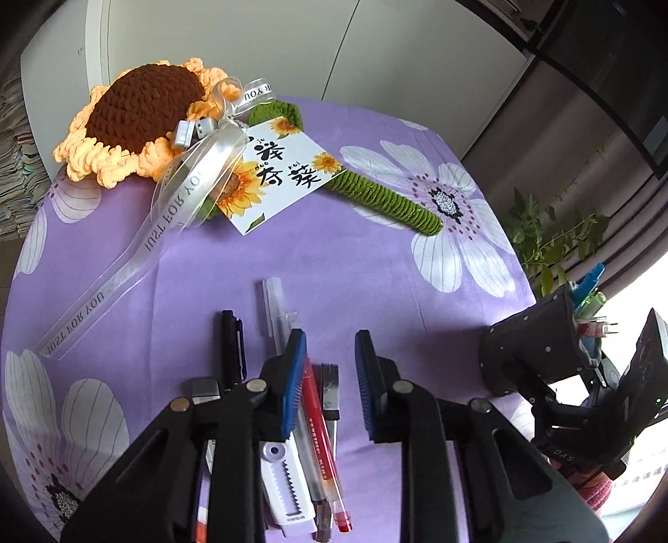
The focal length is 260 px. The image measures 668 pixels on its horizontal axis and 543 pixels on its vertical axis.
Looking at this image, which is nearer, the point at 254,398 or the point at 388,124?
the point at 254,398

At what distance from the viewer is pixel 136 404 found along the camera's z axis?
0.102 m

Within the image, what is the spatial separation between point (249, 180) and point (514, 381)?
0.821 ft

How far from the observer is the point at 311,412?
0.126 m

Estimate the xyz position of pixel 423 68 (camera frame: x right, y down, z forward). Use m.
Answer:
(0.218, -0.505, 0.454)

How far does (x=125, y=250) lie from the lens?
143 millimetres

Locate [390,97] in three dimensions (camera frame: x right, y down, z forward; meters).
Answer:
(0.140, -0.448, 0.532)

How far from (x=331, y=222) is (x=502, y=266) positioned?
0.220 meters

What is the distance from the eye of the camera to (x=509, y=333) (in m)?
0.166

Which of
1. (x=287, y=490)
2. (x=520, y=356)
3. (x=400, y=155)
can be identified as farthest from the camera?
(x=400, y=155)

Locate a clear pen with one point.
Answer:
[274, 313]

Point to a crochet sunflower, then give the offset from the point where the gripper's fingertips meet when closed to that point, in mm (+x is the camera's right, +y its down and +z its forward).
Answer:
[141, 121], offset (-162, -161, 8)

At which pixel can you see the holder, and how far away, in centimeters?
[539, 346], 13.2 centimeters

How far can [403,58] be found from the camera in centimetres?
42.8

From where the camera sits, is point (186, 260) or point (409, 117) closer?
point (186, 260)

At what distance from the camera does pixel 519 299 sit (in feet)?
0.821

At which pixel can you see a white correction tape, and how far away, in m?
(283,484), 0.098 m

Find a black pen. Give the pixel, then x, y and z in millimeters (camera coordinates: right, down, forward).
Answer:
(231, 346), at (-59, 42, 135)

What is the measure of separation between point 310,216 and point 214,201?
81 mm

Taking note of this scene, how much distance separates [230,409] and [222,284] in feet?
0.356

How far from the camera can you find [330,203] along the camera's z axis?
8.86 inches

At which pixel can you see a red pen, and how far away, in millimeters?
(319, 438), 119 millimeters

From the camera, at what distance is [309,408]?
127 mm
